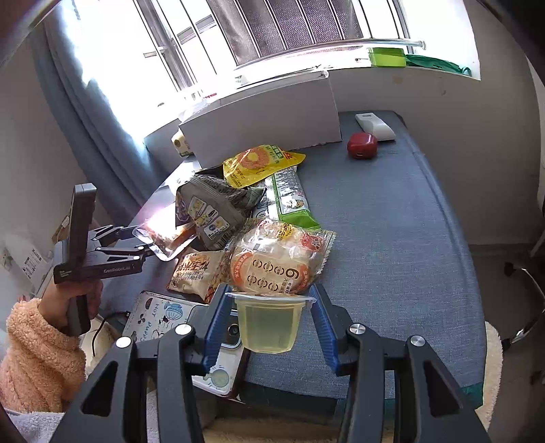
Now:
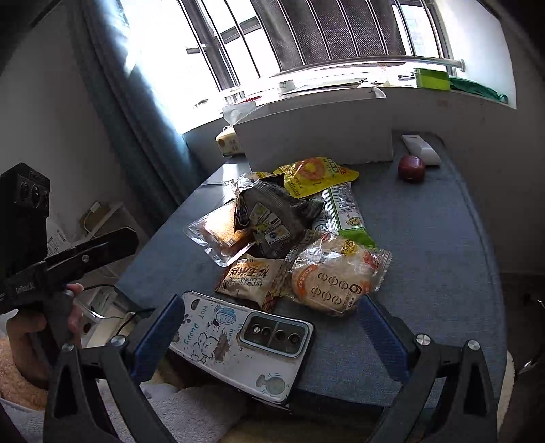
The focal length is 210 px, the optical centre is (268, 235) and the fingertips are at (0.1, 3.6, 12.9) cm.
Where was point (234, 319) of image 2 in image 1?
[180, 314]
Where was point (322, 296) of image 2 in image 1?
[258, 284]
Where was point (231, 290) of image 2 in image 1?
[179, 286]
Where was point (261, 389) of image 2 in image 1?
[207, 382]
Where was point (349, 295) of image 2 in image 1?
[285, 281]
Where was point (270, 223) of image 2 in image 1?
[207, 216]
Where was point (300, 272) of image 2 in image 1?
[235, 261]
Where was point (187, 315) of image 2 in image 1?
[142, 314]
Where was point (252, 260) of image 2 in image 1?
[195, 254]
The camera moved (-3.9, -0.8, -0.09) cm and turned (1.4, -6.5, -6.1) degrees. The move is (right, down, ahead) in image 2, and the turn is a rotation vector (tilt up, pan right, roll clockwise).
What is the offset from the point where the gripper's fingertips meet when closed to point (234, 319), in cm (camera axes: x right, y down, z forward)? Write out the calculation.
Match in image 1: (180, 314)
Lens distortion: too large to triangulate
Depth ≈ 19.0 cm
Right of the camera ≈ -3.3 cm
Down from the camera ≈ 8.0 cm
From the fingertips = (right, down, depth) − fingertips = (-3.3, 8.0, 19.0) − (0.1, 3.6, 12.9) = (-3.4, 4.4, 6.1) cm
Between the fingers? no
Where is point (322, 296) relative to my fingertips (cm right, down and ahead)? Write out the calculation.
Match in image 1: (258, 284)
Lens distortion: small
With the camera's turn undone = (258, 284) rotated by (-1.4, 6.5, 6.1) degrees = (276, 289)
Shift in x = 276 − 322 = -46 px
Pixels from centre = 276 − 268 = 8 px
Depth = (focal length × move right − pixels from centre × move ahead) ÷ shift = (210 × (-3.9) − 8 × (-0.09)) ÷ (-46) = (-819 − (-0.72)) ÷ (-46) = -818.28 ÷ (-46) = 17.8 cm
Right of the camera ≈ 4.8 cm
Down from the camera ≈ 5.4 cm
From the fingertips = (right, down, depth) − fingertips = (4.8, 5.4, 17.8) − (0.1, 3.6, 12.9) = (4.7, 1.8, 4.9) cm
Between the fingers? no
